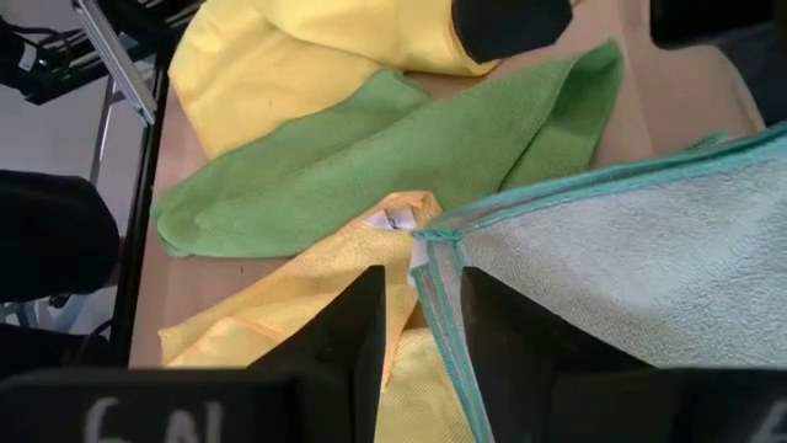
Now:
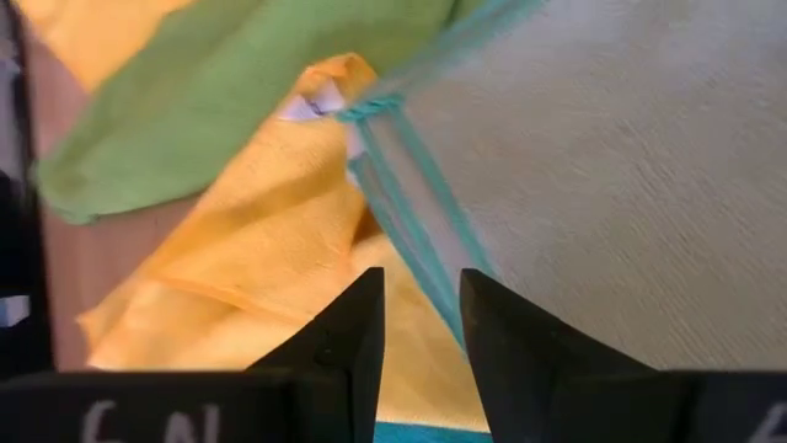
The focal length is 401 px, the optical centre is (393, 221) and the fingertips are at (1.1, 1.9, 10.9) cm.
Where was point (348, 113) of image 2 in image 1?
[418, 235]
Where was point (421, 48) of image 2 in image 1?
[478, 201]
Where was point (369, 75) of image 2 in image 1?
[437, 210]
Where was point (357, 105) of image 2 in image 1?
[425, 230]
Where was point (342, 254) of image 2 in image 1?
[393, 336]
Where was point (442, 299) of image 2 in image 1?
[462, 388]
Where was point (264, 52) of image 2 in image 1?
[362, 171]
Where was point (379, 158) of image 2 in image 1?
[436, 273]
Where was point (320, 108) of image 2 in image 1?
[396, 224]
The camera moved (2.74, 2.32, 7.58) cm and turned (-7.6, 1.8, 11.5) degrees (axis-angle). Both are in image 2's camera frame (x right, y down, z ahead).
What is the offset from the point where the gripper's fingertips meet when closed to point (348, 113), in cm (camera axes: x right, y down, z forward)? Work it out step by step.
In image 1: (418, 235)
Lens distortion: small
Without the rotation = (418, 235) rotated by (7.6, -1.8, -11.5) degrees = (402, 178)
Disparity in y = 178 - 113 = 65 px
Pixels from centre = 178 - 221 = -43 px
Depth = (focal length · move down - pixels from centre · move ahead) / disparity = (401 · 2.32 - (-43) · 7.58) / 65 = (930.32 - (-325.94)) / 65 = 1256.26 / 65 = 19.3 cm
Right of the camera = (x - centre x) · depth / focal length = (348 - 393) · 19.3 / 401 = -2.2 cm
Down from the camera = (y - centre y) · depth / focal length = (113 - 221) · 19.3 / 401 = -5.2 cm
Offset = (right, down, depth) - fingertips = (-2.2, -5.2, 19.3) - (1.1, 1.9, 10.9) = (-3.3, -7.1, 8.4) cm
Between the fingers? no
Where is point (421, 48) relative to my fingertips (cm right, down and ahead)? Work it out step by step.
In image 1: (478, 201)
Lens distortion: small
Without the rotation = (478, 201) rotated by (7.6, -1.8, -11.5) degrees = (455, 132)
Disparity in y = 132 - 48 = 84 px
Pixels from centre = 132 - 221 = -89 px
Depth = (focal length · move down - pixels from centre · move ahead) / disparity = (401 · 2.32 - (-89) · 7.58) / 84 = (930.32 - (-674.62)) / 84 = 1604.94 / 84 = 19.1 cm
Right of the camera = (x - centre x) · depth / focal length = (421 - 393) · 19.1 / 401 = 1.3 cm
Down from the camera = (y - centre y) · depth / focal length = (48 - 221) · 19.1 / 401 = -8.2 cm
Offset = (right, down, depth) - fingertips = (1.3, -8.2, 19.1) - (1.1, 1.9, 10.9) = (0.2, -10.1, 8.2) cm
Between the fingers? no
